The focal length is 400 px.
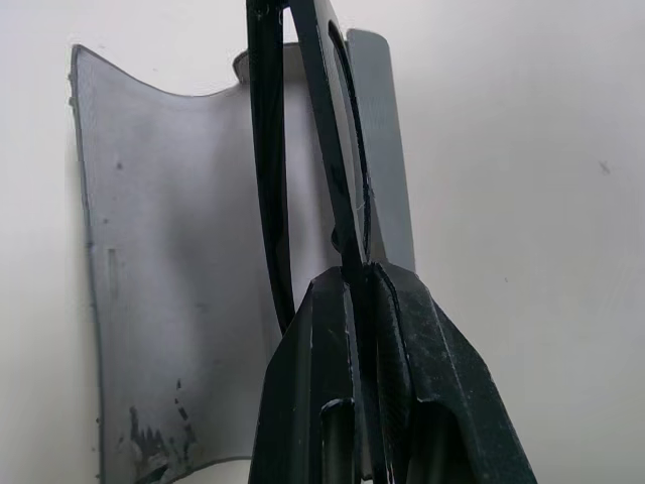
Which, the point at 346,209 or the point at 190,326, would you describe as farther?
the point at 190,326

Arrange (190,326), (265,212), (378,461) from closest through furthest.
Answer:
(378,461) → (265,212) → (190,326)

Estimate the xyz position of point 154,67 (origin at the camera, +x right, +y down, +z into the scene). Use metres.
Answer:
(-0.071, -0.074, 0.165)

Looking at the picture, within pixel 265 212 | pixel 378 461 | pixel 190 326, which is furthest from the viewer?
pixel 190 326

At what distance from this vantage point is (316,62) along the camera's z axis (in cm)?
7.8

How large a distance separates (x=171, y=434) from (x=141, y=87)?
137 mm

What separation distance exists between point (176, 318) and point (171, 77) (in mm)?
99

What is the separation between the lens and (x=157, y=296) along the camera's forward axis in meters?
0.151

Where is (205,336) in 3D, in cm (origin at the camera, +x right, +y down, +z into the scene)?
(-4.4, 3.5, 15.0)

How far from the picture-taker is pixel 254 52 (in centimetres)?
8.3

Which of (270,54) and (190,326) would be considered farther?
(190,326)

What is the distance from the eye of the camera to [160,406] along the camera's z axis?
0.140 meters

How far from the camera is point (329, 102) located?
0.259 feet

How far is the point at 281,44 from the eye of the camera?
83 millimetres

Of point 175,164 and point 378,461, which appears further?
point 175,164

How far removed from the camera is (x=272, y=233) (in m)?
0.110

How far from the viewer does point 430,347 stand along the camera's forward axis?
0.065m

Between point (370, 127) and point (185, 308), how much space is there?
0.095 meters

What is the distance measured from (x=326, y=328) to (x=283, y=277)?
4.8cm

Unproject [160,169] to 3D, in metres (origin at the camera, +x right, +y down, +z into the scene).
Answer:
(-0.066, -0.030, 0.161)

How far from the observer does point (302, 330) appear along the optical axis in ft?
0.233

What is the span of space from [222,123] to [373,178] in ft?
0.243

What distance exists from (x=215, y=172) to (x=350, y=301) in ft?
0.340
